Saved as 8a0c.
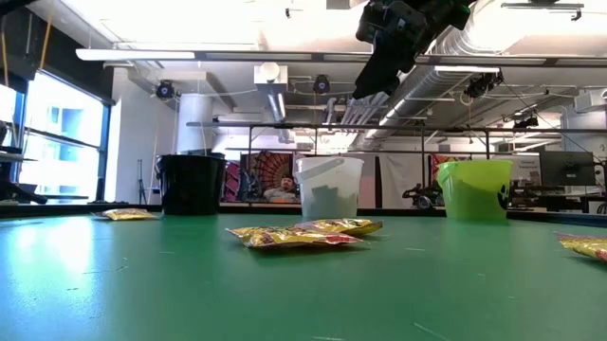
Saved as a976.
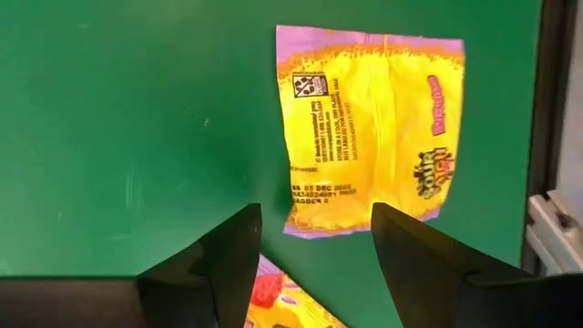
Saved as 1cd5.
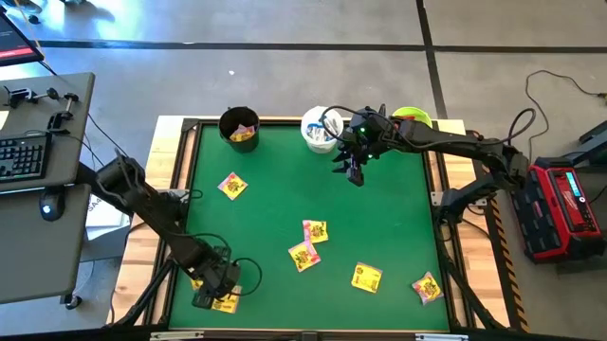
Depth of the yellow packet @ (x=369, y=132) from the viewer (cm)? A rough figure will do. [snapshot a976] 12 cm
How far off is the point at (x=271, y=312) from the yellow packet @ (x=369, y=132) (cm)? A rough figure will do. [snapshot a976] 9 cm
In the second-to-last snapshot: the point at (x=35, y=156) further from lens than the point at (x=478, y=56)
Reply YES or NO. NO
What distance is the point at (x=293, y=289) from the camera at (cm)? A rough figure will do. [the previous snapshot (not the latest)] 13 cm
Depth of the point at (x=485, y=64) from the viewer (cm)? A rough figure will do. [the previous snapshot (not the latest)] 14 cm
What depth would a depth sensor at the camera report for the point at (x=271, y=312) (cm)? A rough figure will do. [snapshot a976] 13 cm
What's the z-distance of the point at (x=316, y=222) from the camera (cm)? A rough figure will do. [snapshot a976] 12 cm
